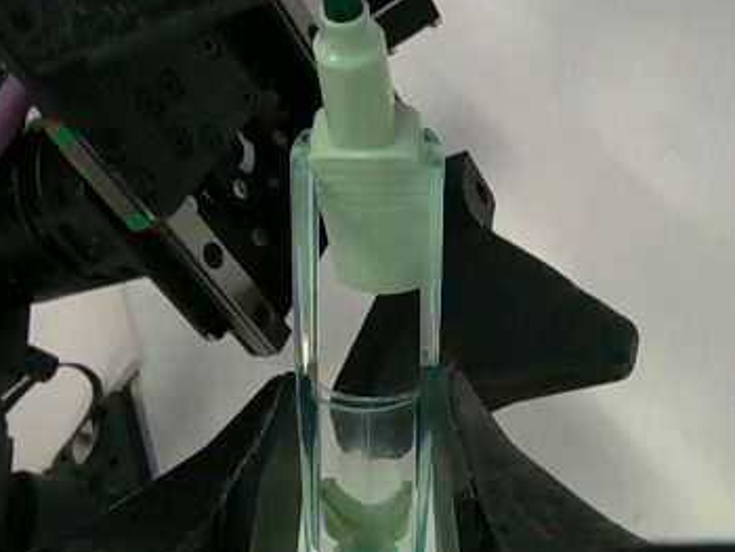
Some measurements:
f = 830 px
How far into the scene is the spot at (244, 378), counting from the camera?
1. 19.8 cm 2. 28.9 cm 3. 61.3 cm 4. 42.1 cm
4.

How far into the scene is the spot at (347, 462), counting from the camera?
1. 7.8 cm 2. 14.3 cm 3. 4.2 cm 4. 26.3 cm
2.

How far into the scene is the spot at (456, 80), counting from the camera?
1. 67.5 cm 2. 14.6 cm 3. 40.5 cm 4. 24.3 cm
3.

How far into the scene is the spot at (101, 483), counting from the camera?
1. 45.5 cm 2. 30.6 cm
1.

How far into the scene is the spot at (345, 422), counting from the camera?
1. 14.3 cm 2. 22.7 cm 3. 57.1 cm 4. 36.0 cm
1.

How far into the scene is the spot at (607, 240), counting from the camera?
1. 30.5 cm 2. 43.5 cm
1.

